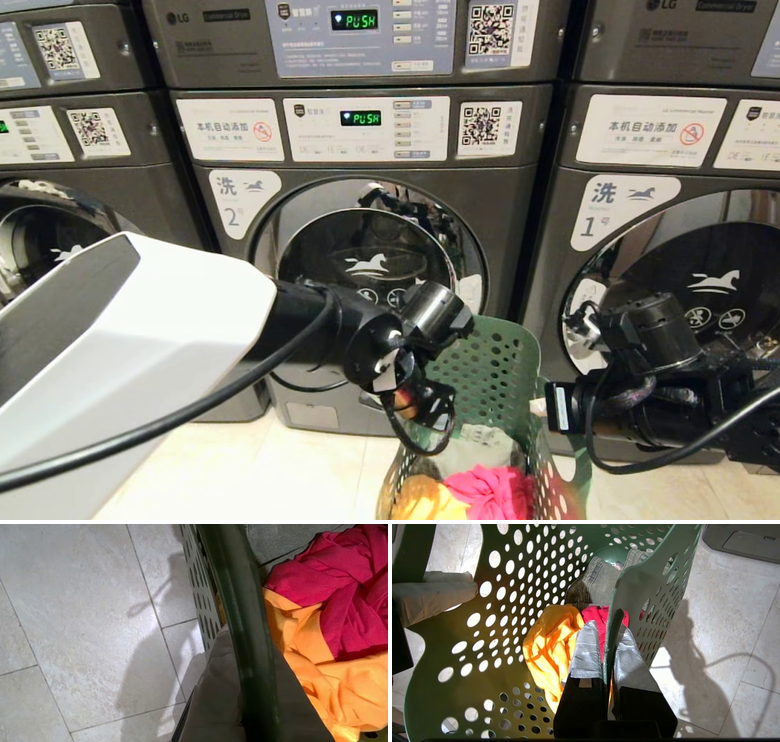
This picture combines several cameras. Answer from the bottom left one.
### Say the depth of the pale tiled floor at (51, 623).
about 85.3 cm

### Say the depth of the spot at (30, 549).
about 83.1 cm

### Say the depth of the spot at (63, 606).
about 84.4 cm

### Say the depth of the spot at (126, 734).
about 86.9 cm

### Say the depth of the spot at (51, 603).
about 84.5 cm

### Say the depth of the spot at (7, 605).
about 85.5 cm

